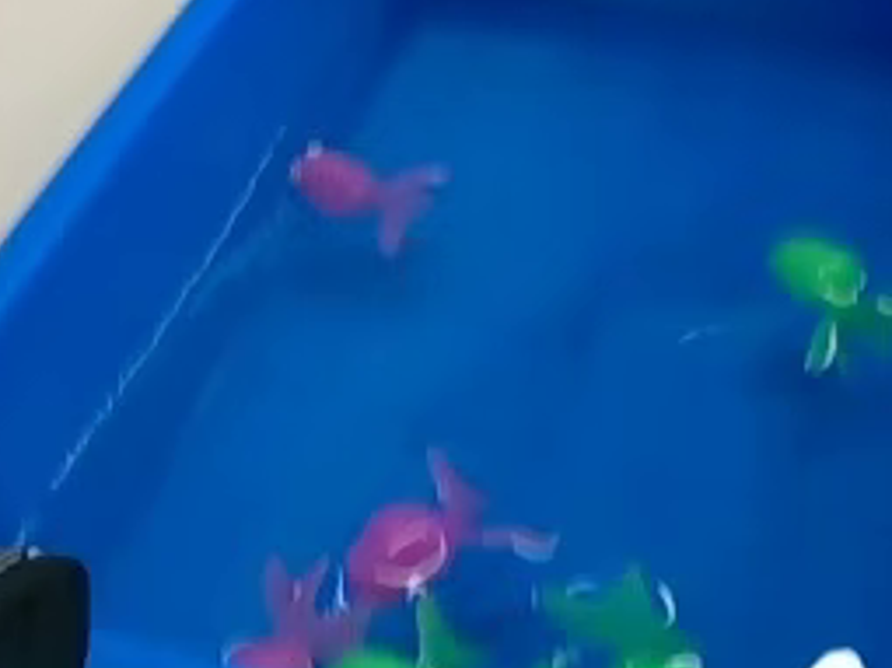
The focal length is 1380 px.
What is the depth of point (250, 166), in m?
0.322
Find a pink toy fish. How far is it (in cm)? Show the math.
Pixel: (337, 183)
Opposite edges: (311, 144), (419, 216)
Size in pixels = sqrt((419 - 311)^2 + (216 - 144)^2) = 130 px
Actual size: about 3.3 cm
Depth = focal length * actual size / size in pixels = 1380 * 3.3 / 130 = 35.0 cm
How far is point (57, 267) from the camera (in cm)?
25.9
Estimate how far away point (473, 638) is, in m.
0.262
